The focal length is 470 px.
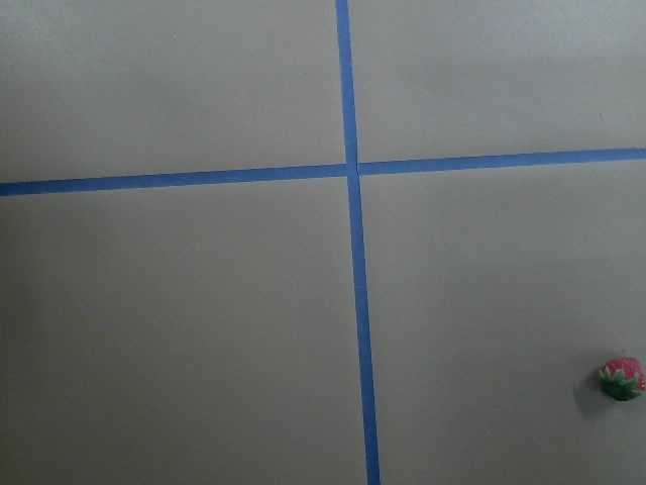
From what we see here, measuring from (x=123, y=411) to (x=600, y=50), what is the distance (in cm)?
47.5

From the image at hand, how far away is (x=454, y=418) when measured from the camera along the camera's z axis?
366mm

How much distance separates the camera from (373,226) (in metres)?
0.37

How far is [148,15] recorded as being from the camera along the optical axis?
1.215 feet

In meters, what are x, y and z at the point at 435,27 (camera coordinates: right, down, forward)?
(0.090, -0.175, 0.378)

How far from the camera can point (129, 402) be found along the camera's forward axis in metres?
0.36

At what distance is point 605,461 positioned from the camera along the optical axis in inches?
14.54

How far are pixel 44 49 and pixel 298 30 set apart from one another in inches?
7.84

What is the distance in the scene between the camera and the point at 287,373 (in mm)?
363

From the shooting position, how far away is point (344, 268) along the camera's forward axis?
368 millimetres

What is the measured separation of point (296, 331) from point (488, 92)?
0.24m

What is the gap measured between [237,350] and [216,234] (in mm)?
91

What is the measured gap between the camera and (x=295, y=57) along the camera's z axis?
1.223 ft

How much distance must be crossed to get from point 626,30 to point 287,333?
1.216 ft

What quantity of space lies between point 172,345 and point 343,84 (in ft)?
0.80

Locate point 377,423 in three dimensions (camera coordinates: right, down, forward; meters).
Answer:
(0.041, 0.138, 0.364)

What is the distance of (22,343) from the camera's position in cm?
35.7

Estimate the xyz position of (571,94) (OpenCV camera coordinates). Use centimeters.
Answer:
(20.1, -12.2, 38.0)
